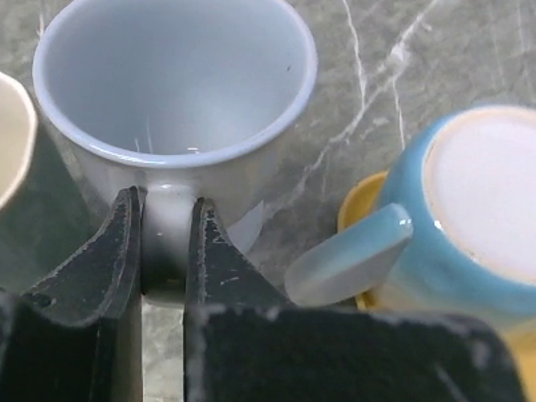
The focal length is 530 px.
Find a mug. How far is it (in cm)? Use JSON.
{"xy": [174, 75], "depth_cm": 20.2}
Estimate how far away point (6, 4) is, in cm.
39.8
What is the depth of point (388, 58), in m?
0.34
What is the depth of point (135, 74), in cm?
19.5
